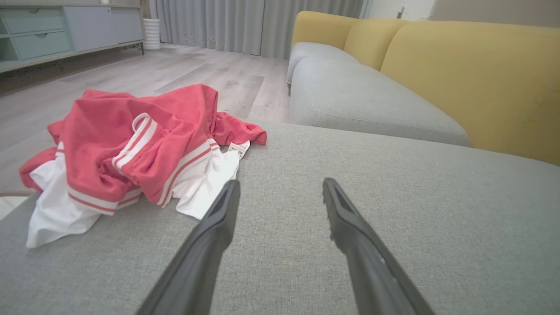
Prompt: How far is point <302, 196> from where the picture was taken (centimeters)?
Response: 25.7 centimeters

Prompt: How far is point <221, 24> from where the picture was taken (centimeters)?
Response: 325.5 centimeters

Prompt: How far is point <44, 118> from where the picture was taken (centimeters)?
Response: 105.8 centimeters

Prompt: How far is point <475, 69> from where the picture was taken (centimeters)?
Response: 73.9 centimeters

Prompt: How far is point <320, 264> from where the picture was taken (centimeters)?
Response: 19.4 centimeters

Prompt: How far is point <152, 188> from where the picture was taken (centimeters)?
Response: 20.0 centimeters

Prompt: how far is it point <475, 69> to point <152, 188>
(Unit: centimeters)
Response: 105.6 centimeters

